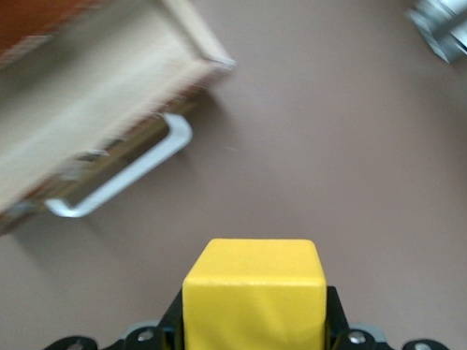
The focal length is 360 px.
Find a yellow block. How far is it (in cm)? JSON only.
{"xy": [255, 293], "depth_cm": 12.4}
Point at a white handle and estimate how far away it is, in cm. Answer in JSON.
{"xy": [178, 137], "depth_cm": 40.9}
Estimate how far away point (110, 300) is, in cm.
54.6
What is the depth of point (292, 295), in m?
0.124
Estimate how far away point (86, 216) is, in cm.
53.9
